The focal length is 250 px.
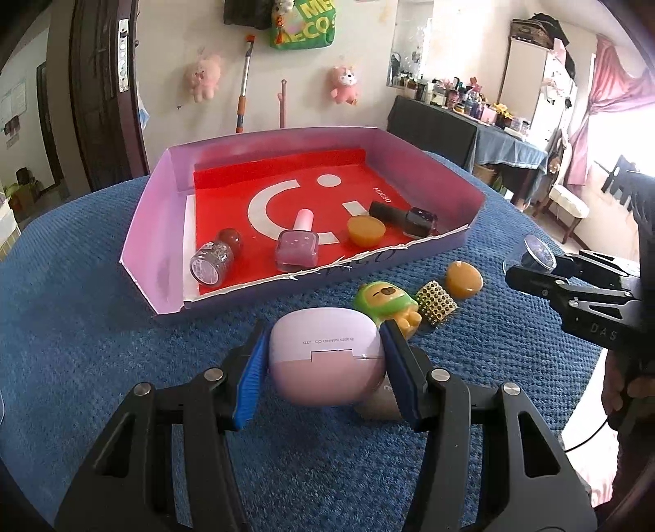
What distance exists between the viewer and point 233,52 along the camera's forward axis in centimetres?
86.3

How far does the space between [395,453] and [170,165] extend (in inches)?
14.52

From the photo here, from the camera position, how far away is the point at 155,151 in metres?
1.052

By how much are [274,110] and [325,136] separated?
1084mm

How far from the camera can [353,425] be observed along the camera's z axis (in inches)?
4.95

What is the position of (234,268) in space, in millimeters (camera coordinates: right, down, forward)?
(-78, 6, 209)

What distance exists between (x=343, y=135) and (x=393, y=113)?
1.395 m

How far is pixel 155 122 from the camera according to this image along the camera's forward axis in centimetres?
94.5

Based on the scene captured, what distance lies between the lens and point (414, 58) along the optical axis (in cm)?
119.2

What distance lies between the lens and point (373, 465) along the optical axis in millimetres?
107

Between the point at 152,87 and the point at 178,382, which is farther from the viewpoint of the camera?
the point at 152,87

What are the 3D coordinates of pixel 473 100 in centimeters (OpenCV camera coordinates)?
(108.7, -117.9, 133.3)

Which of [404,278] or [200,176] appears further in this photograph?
[200,176]

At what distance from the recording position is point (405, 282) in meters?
0.213

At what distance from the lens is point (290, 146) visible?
32.1cm

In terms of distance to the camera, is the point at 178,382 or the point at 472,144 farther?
the point at 472,144

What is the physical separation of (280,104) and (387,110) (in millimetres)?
754

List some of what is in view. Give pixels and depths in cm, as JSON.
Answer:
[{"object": "gold studded block", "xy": [436, 302], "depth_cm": 17.3}, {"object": "glitter polish bottle", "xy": [213, 262], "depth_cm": 17.6}, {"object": "pink polish bottle", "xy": [298, 245], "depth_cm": 20.3}, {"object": "dark polish bottle", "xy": [405, 217], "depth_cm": 25.9}, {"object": "pink earbud case", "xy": [325, 361], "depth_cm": 9.4}, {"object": "orange disc", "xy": [365, 230], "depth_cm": 23.6}]
